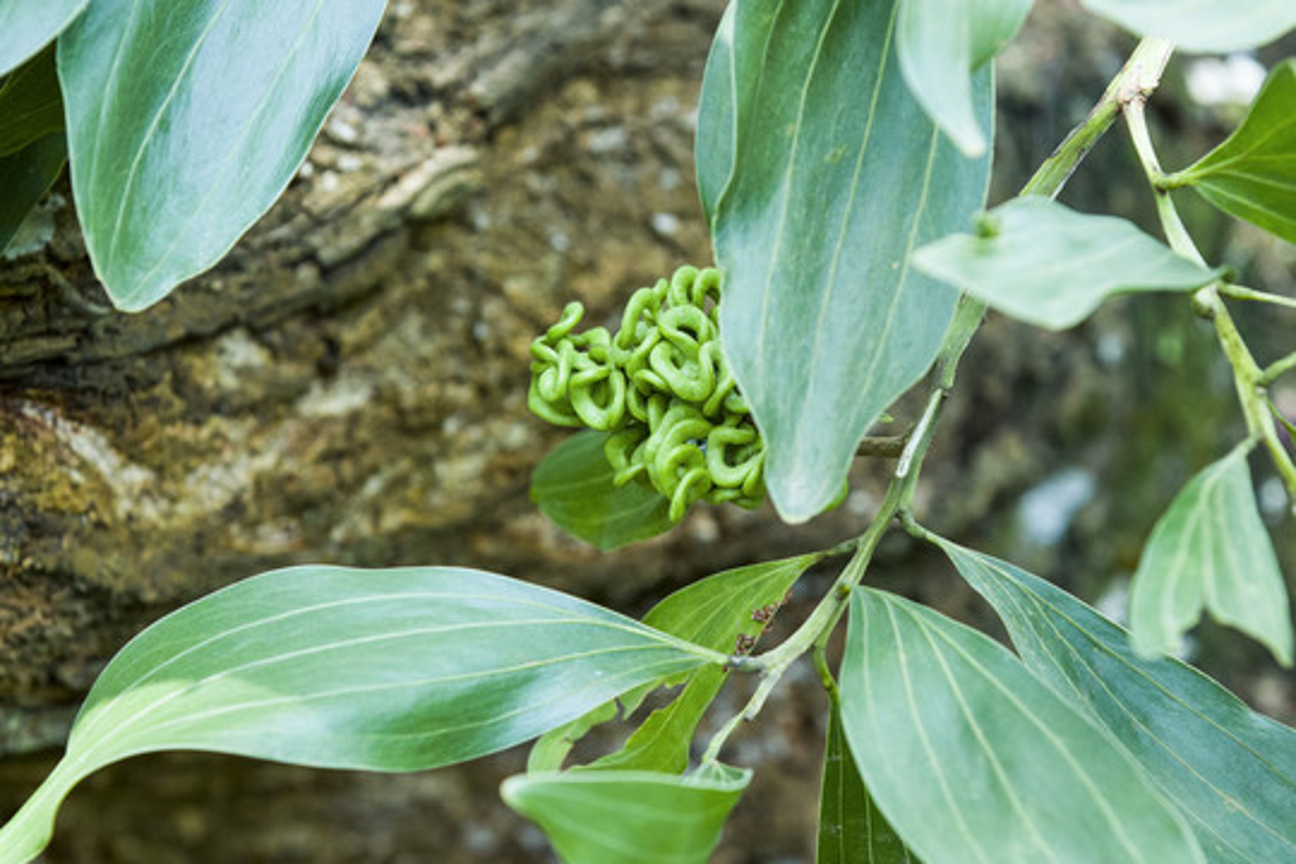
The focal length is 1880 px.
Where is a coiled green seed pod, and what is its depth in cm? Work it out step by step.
Location: (656, 394)
Edge pixels: (572, 303), (759, 502)
Apparent span = sqrt((759 - 572)^2 + (502 - 303)^2) = 273 px
Real span: about 5.0 cm
Distance from the camera = focal length * real span / apparent span = 1880 * 5.0 / 273 = 34.4 cm
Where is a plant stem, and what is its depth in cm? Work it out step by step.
Location: (934, 406)
Edge pixels: (711, 759), (1150, 39)
Apparent span = sqrt((1150 - 711)^2 + (759 - 39)^2) = 843 px
Real span: about 16.1 cm
Distance from the camera = focal length * real span / apparent span = 1880 * 16.1 / 843 = 35.9 cm
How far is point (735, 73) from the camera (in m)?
0.321
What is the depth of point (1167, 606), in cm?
28.3
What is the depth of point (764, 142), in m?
0.326
